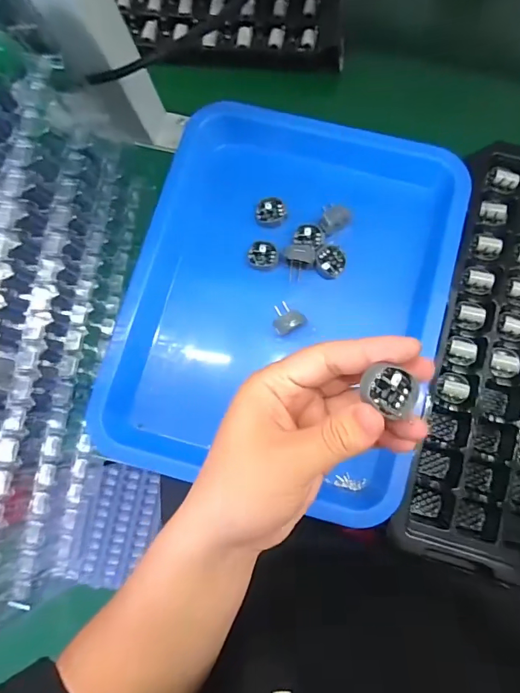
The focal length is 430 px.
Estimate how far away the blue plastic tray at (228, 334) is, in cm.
38.4
